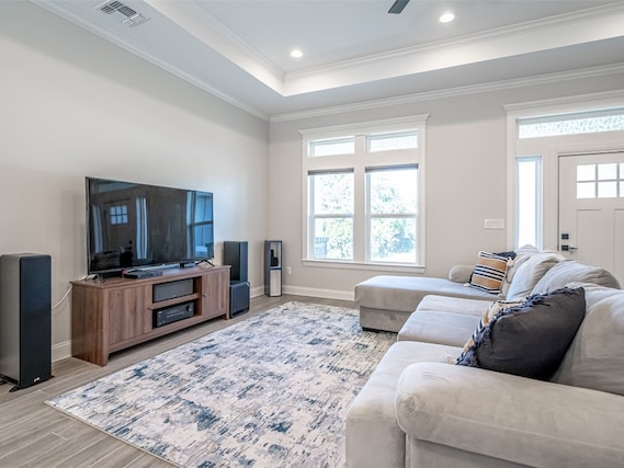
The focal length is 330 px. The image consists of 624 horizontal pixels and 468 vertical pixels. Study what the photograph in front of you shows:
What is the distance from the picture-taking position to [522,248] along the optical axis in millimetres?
3670

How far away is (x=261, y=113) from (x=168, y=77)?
1.73m

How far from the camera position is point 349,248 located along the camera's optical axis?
16.8ft

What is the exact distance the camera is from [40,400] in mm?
2180

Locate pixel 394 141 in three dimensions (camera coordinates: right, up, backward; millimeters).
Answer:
(1224, 1364, -4821)

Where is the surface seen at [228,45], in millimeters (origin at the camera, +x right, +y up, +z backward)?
(-907, 2062, -3607)

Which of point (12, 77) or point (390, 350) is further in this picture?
point (12, 77)

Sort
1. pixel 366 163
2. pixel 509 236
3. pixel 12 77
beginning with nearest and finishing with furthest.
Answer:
pixel 12 77 < pixel 509 236 < pixel 366 163

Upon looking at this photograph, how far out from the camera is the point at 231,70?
12.7ft

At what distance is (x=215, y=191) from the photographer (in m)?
4.51

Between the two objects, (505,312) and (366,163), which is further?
(366,163)

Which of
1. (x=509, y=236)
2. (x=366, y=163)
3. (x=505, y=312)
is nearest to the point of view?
(x=505, y=312)

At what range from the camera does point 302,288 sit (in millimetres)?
5385

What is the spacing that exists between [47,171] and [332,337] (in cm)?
292

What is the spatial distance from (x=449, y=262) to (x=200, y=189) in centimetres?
345

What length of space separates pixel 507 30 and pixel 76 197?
4.56 metres

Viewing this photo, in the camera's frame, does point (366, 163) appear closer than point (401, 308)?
No

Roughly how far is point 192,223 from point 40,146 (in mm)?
1497

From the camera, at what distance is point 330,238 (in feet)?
17.3

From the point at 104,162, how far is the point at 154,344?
1806 mm

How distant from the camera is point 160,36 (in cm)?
321

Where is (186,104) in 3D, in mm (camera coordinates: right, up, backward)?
(-1530, 1589, -4065)

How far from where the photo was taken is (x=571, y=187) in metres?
3.82
